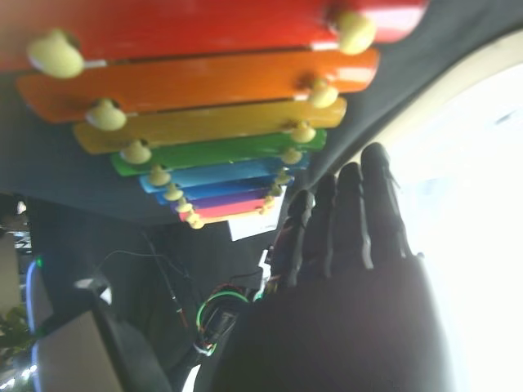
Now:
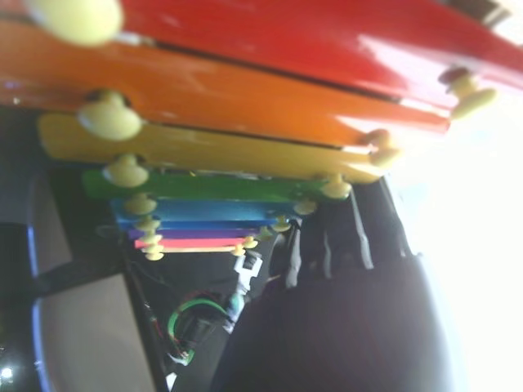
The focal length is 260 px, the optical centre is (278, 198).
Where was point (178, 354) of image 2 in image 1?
[203, 344]
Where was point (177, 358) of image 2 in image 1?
[202, 348]
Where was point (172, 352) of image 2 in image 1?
[198, 343]
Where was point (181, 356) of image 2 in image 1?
[205, 347]
